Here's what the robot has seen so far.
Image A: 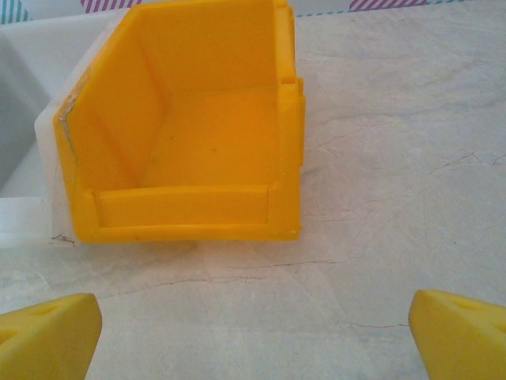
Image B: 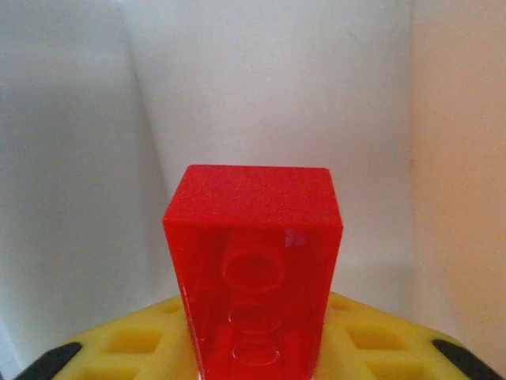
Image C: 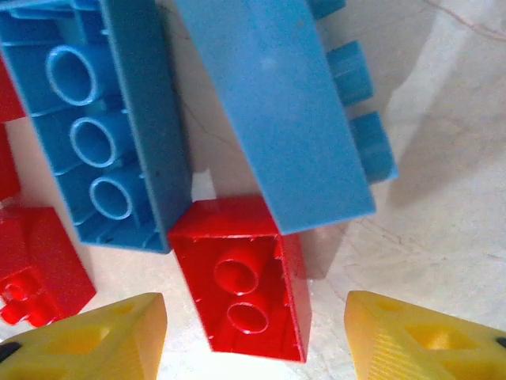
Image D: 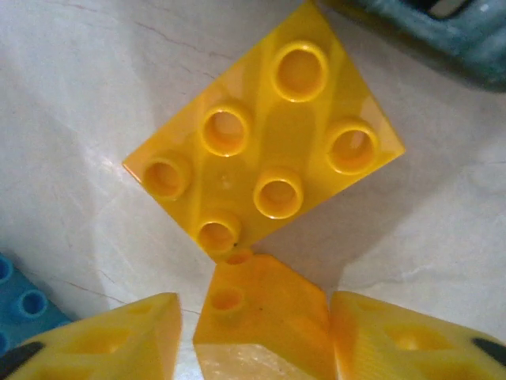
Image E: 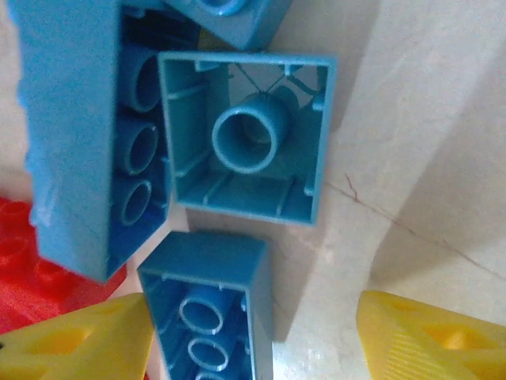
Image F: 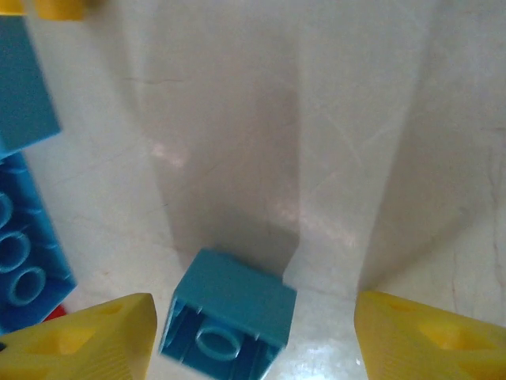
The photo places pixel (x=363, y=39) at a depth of 6.0 cm.
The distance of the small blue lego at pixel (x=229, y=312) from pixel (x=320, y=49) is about 6.7 cm.
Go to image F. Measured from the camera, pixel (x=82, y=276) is 12.8 cm away.
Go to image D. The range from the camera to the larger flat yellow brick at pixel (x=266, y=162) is 6.0 cm.
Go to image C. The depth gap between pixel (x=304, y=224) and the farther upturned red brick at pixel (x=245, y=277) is 3.0 cm.
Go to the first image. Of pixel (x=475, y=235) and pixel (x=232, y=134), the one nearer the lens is pixel (x=475, y=235).
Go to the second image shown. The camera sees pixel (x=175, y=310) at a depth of 7.9 cm.
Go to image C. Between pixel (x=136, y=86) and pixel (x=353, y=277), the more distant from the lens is pixel (x=353, y=277).
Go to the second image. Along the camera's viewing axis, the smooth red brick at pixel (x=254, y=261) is 5.8 cm out.
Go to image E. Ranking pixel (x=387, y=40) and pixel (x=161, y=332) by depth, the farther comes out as pixel (x=161, y=332).
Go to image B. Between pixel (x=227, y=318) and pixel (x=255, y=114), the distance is 7.6 cm.
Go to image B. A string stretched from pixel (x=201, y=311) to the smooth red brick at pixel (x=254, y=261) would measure 1.8 cm.
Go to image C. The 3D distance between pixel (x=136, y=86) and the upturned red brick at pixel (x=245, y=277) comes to 5.8 cm.
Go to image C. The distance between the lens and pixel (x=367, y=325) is 7.7 cm.
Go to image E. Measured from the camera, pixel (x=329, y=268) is 9.4 cm away.
